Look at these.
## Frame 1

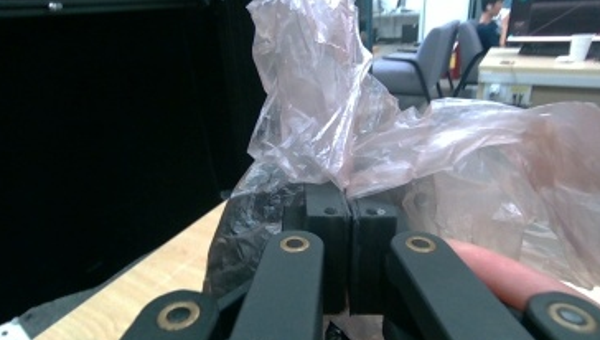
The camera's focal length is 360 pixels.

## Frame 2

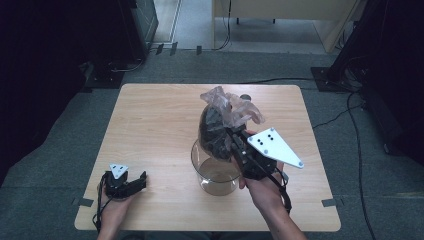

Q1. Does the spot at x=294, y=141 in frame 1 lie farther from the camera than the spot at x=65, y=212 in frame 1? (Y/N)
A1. N

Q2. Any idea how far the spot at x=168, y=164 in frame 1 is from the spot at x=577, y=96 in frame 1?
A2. Straight line: 1576 mm.

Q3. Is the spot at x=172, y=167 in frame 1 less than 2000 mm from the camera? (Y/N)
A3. Y

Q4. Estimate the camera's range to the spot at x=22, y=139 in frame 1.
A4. I'd say 989 mm.

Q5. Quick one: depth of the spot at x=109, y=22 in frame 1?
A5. 1104 mm, roughly.

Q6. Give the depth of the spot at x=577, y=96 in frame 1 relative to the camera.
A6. About 1311 mm.

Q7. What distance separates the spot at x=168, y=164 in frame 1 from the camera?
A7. Close to 1400 mm.

